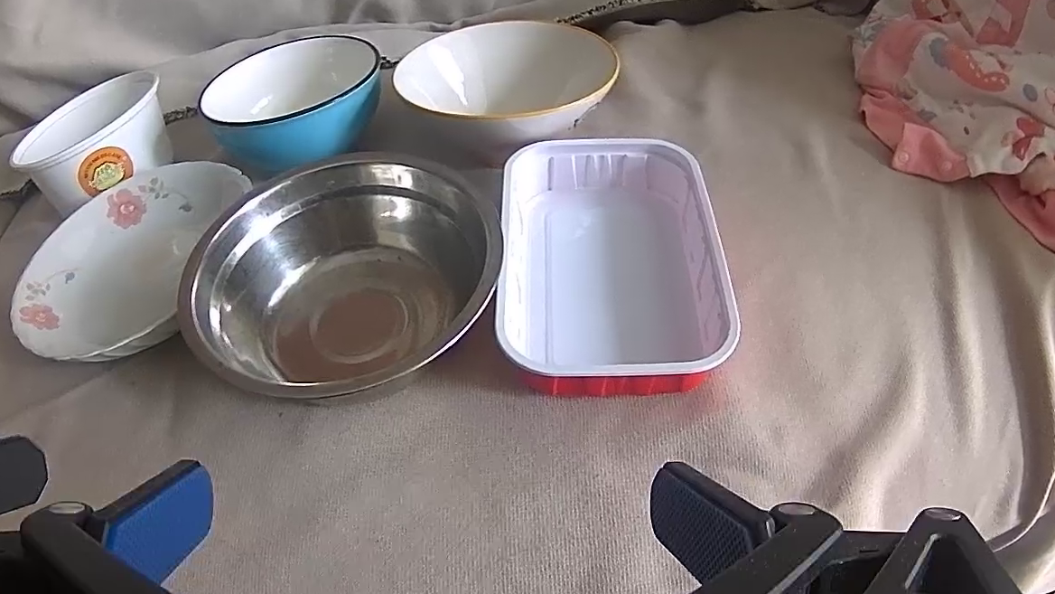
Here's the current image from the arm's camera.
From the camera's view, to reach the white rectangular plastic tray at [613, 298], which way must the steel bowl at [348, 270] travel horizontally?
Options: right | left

right

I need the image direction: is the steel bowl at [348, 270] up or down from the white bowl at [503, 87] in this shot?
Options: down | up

down

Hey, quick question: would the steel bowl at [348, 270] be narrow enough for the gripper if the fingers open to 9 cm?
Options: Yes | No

No

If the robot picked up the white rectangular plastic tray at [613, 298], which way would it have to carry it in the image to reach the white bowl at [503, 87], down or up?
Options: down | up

up

